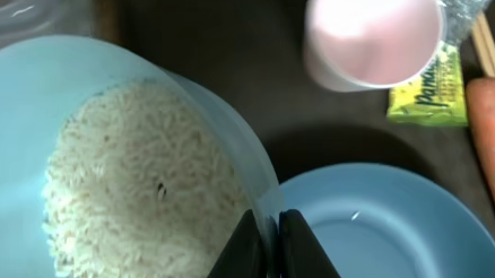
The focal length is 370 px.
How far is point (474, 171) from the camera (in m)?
0.281
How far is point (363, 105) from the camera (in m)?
0.281
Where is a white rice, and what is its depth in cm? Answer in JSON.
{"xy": [142, 193], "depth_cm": 12.6}
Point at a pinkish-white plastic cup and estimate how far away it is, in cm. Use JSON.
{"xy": [381, 17], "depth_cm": 23.0}
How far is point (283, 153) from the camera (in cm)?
27.1
